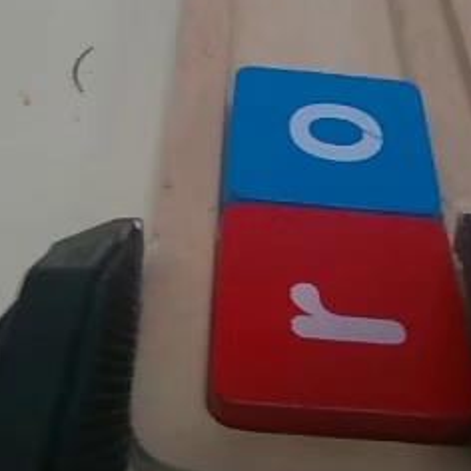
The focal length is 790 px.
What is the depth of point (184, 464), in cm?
8.8
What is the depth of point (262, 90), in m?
0.131
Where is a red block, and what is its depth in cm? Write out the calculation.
Location: (340, 314)
Opposite edges: (213, 314), (468, 332)
Apparent size = sqrt((468 - 213)^2 + (332 - 314)^2) = 256 px
Physical size: about 3.2 cm
Depth = focal length * physical size / apparent size = 790 * 3.2 / 256 = 9.9 cm
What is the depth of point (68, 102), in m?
0.138
